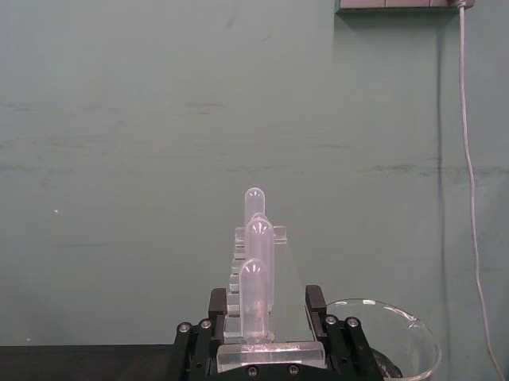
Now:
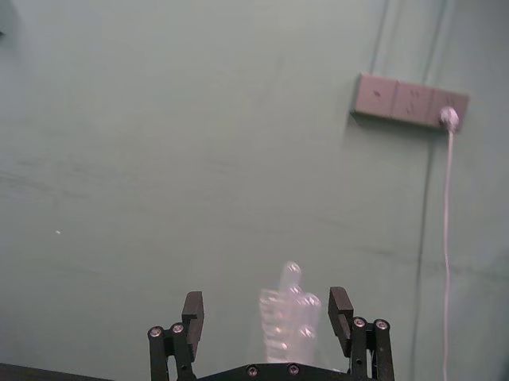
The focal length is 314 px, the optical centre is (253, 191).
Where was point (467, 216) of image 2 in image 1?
[491, 108]
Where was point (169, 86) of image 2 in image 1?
[123, 27]
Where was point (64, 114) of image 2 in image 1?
[21, 85]
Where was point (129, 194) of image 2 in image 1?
[113, 159]
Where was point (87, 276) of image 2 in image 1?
[97, 248]
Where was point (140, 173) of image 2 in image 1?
[118, 133]
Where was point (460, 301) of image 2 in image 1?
[490, 204]
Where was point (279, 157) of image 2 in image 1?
[263, 84]
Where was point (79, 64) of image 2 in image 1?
[18, 23]
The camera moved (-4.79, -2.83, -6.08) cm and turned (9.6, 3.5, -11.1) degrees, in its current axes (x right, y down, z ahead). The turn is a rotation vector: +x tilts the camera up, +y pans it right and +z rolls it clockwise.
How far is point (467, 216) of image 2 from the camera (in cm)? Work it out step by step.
In image 1: (491, 108)
Lens distortion: small
With the camera's turn undone = (491, 108) rotated by (-9.6, -3.5, 11.1) degrees = (464, 207)
Parallax in y = 207 - 216 = -9 px, too small to triangulate
Depth: about 76.0 cm
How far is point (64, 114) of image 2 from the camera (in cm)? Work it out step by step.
In image 1: (21, 85)
Lens distortion: small
With the camera's turn undone = (21, 85) rotated by (-9.6, -3.5, 11.1) degrees = (24, 94)
Parallax in x = 24 - 64 = -40 px
Pixels from centre = 24 - 253 = -229 px
Depth = (focal length * move right - pixels from centre * move ahead) / parallax = (314 * (-4.79) - (-229) * (-6.08)) / (-40) = (-1504.06 - 1392.32) / (-40) = -2896.38 / (-40) = 72.4 cm
